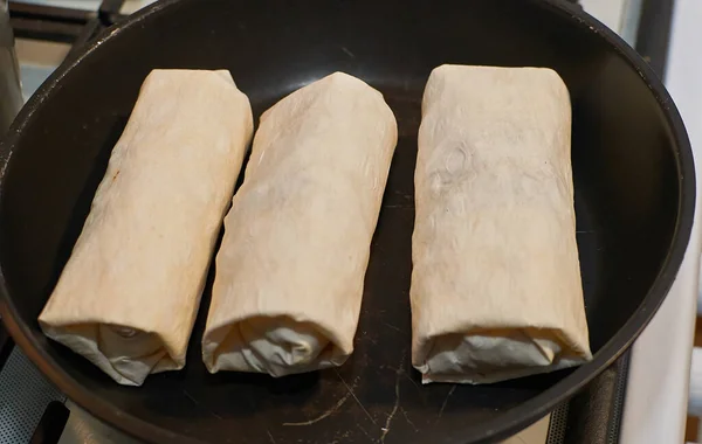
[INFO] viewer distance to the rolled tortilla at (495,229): 494 mm
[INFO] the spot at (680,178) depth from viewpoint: 507 mm
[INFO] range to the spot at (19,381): 509 mm
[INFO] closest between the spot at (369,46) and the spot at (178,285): The spot at (178,285)
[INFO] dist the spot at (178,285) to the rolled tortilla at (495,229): 132 mm
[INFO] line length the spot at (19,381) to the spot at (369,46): 243 mm
